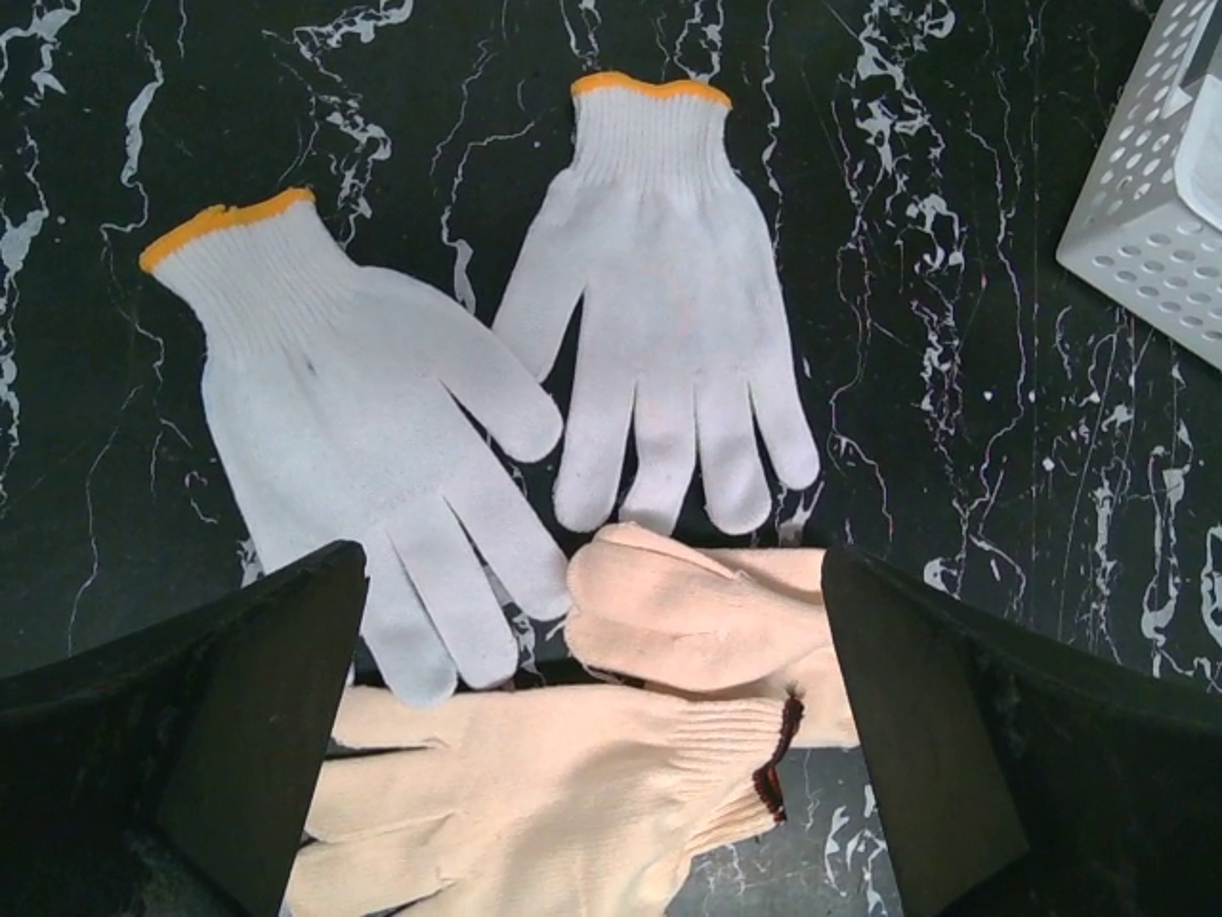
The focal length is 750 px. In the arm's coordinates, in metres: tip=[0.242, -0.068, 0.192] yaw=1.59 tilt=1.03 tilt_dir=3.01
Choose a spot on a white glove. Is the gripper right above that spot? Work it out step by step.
White glove: pixel (652, 234)
Spot straight below the gripper: (496, 564)
Offset right in the image ≈ 0.067 m
Offset up in the image ≈ 0.152 m
Image right, in the arm's axes = (cos(yaw), sin(yaw)) = (cos(1.59), sin(1.59)) = (-0.019, 1.000)
Image up, in the arm's axes = (-sin(yaw), cos(yaw)) = (-1.000, -0.019)
Move = offset right * image right + offset up * image up = 0.067 * (-0.019, 1.000) + 0.152 * (-1.000, -0.019) = (-0.153, 0.064) m
New position = tip + move = (0.242, -0.068) + (-0.153, 0.064) = (0.089, -0.004) m
Distance to move = sqrt((-0.153)^2 + 0.064^2) = 0.166 m
Lined up (within 0.02 m)? 0.166 >= 0.02, so no
